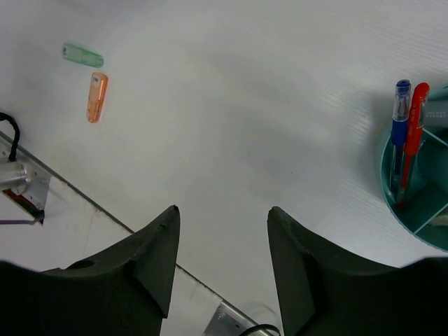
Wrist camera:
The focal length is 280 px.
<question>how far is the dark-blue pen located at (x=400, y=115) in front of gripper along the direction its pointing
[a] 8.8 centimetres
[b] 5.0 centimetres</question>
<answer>a</answer>
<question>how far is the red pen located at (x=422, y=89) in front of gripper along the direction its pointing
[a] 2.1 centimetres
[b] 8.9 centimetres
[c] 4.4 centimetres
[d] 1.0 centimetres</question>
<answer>b</answer>
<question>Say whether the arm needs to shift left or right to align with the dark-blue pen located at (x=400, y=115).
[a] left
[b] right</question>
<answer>b</answer>
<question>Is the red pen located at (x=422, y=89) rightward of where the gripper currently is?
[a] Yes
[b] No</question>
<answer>a</answer>
